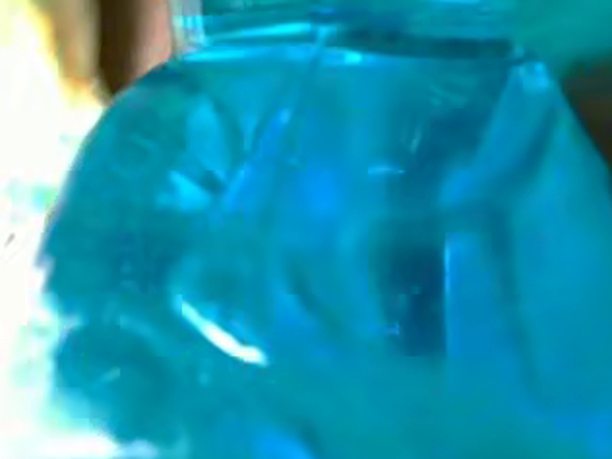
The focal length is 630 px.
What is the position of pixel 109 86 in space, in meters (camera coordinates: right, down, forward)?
(-0.031, -0.023, 0.107)

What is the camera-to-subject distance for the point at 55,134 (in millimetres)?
107

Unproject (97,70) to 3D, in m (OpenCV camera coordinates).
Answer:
(-0.033, -0.025, 0.105)

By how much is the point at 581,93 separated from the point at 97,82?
0.073 meters

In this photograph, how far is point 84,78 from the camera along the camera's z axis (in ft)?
0.337

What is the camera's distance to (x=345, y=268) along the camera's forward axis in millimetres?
63

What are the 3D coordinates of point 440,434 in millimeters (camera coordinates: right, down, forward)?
(13, 20, 59)

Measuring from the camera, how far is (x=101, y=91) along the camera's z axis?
0.105 m

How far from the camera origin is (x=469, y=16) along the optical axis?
0.246 feet

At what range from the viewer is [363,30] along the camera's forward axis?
0.076m

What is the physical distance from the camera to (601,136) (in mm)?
77

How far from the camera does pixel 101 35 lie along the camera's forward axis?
0.104 metres

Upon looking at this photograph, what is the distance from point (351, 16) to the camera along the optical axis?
0.251 feet
